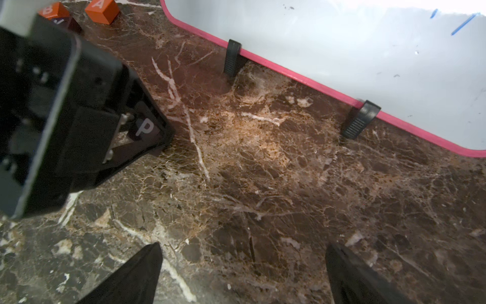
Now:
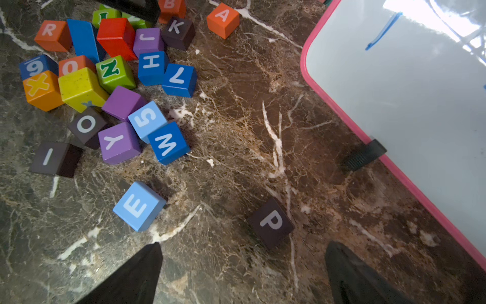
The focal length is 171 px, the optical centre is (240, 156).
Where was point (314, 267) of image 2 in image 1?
[219, 157]
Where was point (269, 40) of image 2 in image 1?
[149, 13]
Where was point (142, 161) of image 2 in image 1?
hidden
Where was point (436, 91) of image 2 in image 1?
out of view
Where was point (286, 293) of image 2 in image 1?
[200, 186]
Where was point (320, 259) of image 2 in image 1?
[223, 149]
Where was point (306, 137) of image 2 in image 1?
[194, 69]
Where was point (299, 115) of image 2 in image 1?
[185, 56]
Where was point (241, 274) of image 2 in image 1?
[158, 188]
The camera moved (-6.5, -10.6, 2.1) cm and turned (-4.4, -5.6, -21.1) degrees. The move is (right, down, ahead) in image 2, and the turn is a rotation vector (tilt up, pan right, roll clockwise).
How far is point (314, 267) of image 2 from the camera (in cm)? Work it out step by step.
Match in image 1: (219, 157)
Lens distortion: small, but non-square pixels can throw off triangulation
Estimated depth ~ 14.7 cm
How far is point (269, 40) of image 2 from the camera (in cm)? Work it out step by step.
Match in image 1: (149, 13)
Lens distortion: small, but non-square pixels can throw off triangulation
Estimated depth ~ 21.9 cm
